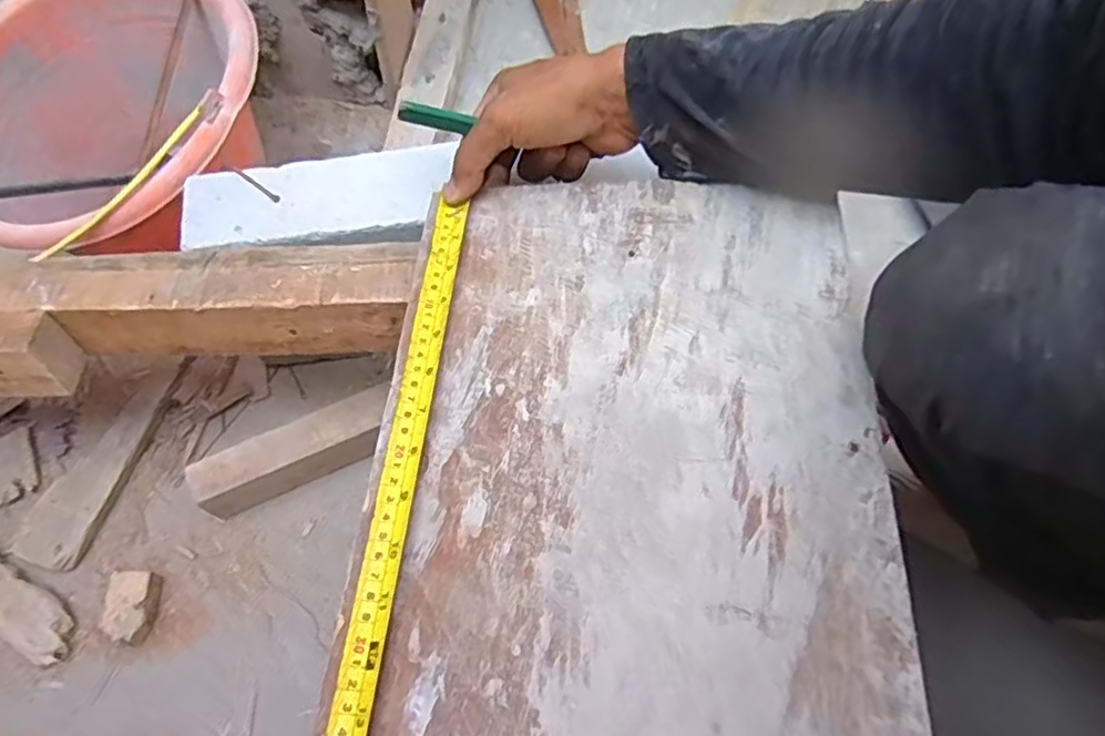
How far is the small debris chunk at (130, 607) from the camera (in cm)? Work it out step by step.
Endpoints: (130, 570), (130, 645)
Physical span ≈ 6.4 cm
Apparent span = 645 − 570 = 75 px
Focal length ≈ 710 px
Distance from the camera = focal length × physical span ÷ apparent span = 710 × 6.4 ÷ 75 = 60.6 cm
